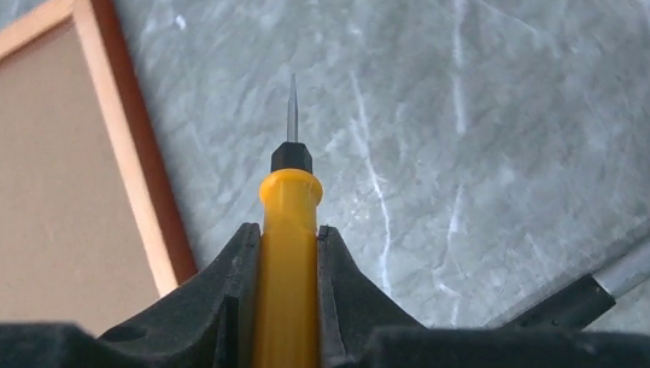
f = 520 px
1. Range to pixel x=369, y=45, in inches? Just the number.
9.4
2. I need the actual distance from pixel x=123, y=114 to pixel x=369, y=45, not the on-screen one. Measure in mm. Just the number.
132
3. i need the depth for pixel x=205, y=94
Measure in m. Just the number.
0.272
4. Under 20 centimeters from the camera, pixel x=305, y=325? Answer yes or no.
Yes.
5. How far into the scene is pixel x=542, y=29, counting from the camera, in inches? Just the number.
8.3
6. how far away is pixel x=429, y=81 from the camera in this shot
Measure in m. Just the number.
0.230
